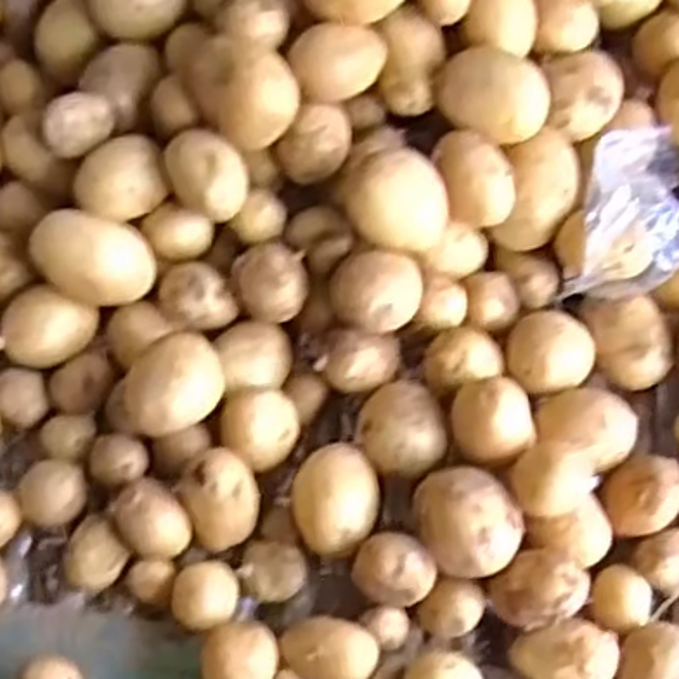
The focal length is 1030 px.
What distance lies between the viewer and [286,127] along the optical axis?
0.570m

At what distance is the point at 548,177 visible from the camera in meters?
0.595

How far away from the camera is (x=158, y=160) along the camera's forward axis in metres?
0.575

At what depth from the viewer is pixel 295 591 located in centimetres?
53.7

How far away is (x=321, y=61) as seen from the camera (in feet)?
1.900

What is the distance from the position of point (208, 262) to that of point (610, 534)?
0.883 ft

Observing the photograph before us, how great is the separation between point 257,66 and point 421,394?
0.189m

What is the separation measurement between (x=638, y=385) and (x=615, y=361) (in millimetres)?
20

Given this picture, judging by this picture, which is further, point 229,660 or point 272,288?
point 272,288

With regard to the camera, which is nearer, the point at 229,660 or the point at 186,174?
the point at 229,660

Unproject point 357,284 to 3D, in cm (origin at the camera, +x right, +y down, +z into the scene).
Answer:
(1.0, -2.7, 55.5)

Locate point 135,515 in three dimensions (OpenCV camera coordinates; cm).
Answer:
(-10.5, 9.1, 52.8)

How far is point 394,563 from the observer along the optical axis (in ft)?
1.656

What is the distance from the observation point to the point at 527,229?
1.978 ft

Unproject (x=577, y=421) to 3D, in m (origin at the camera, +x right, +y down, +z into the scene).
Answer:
(0.127, 0.045, 0.550)

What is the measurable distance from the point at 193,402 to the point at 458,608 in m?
0.174

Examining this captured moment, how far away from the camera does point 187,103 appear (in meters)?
0.584

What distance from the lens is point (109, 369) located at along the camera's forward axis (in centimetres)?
57.2

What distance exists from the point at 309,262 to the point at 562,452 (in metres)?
0.173

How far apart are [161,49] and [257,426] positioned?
22.7cm
